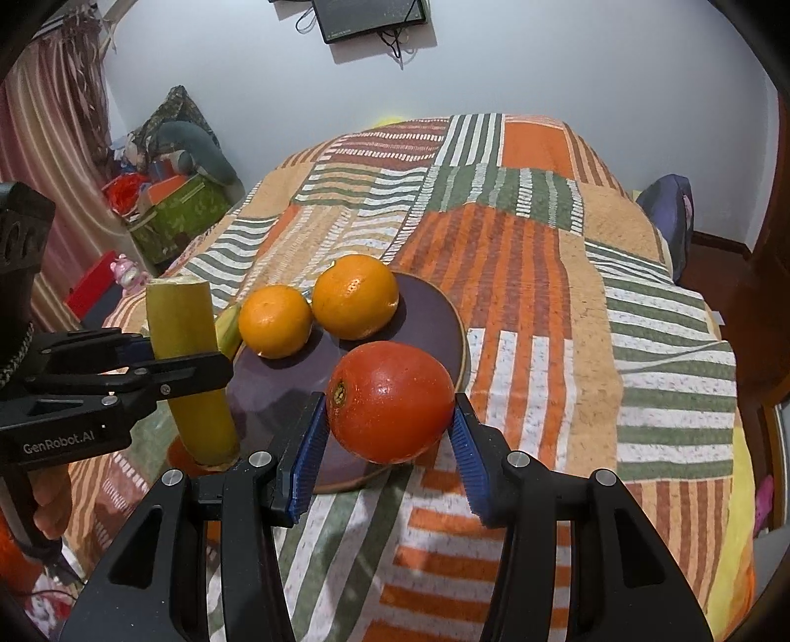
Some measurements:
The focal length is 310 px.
For the shortest reach from an image edge to the dark round plate at (267, 393), should the arm enter from the left or right edge? left
Between the dark round plate at (267, 393) and the image centre, which has the larger pixel x-coordinate, the centre or the object? the centre
